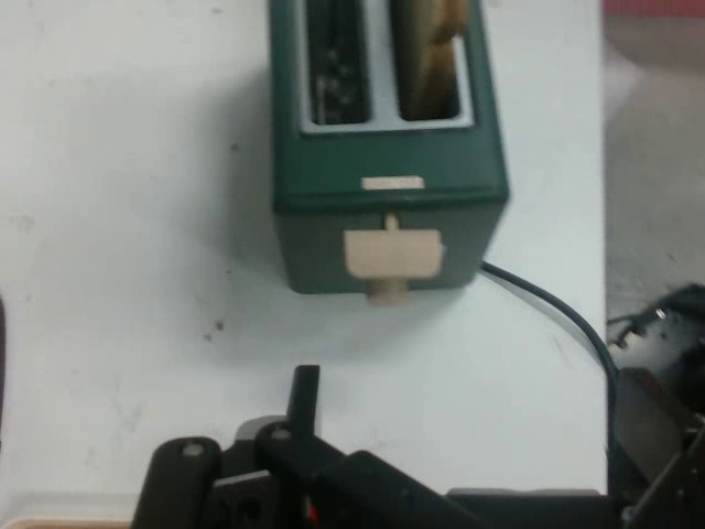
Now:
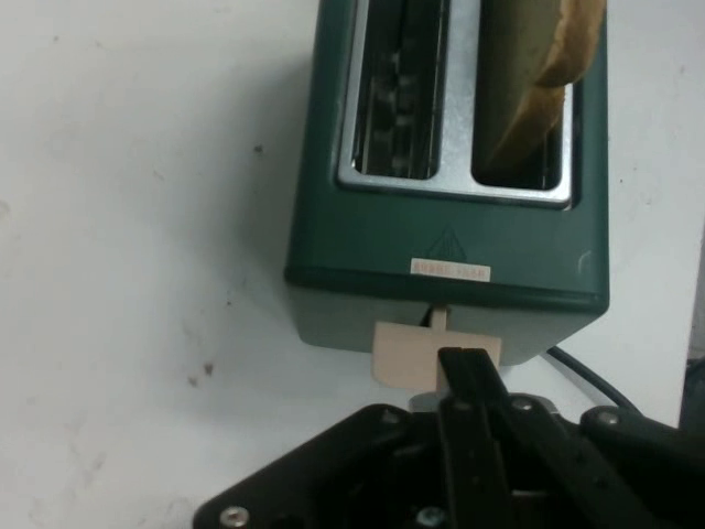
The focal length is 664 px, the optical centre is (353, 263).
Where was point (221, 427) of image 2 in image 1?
[237, 369]
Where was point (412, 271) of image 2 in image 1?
[364, 187]
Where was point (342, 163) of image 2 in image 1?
[302, 120]
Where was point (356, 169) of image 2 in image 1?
[314, 123]
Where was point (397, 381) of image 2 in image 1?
[366, 272]
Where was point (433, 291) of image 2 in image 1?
[382, 201]
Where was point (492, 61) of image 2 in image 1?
[403, 36]
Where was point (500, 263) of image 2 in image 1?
[430, 175]
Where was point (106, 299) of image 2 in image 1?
[126, 283]
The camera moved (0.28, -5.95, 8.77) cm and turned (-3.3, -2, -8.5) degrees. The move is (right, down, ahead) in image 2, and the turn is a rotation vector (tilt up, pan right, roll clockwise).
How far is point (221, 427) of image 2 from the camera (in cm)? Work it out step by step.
Match in image 1: (237, 369)
Lens distortion: small
With the camera's turn undone = (237, 369) rotated by (3.3, 2, 8.5) degrees = (250, 313)
Parallax in y = 313 − 427 = -114 px
Pixels from centre = 313 − 263 = 50 px
Depth = (focal length × move down − pixels from centre × move ahead) / parallax = (664 × (-5.95) − 50 × 8.77) / (-114) = (-3950.8 − 438.5) / (-114) = -4389.3 / (-114) = 38.5 cm
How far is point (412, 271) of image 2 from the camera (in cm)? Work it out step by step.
Match in image 1: (364, 187)
Lens distortion: small
With the camera's turn undone = (364, 187) rotated by (3.3, 2, 8.5) degrees = (401, 152)
Parallax in y = 152 − 271 = -119 px
Pixels from centre = 152 − 263 = -111 px
Depth = (focal length × move down − pixels from centre × move ahead) / parallax = (664 × (-5.95) − (-111) × 8.77) / (-119) = (-3950.8 − (-973.47)) / (-119) = -2977.33 / (-119) = 25.0 cm
